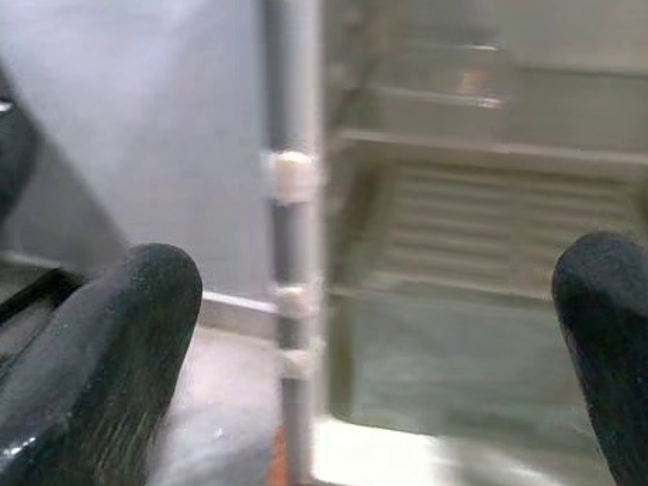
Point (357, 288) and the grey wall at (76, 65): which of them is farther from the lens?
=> grey wall at (76, 65)
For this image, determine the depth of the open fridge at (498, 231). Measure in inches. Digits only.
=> 24.9
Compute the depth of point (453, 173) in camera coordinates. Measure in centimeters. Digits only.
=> 74.2
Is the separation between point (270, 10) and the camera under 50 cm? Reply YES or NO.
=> YES
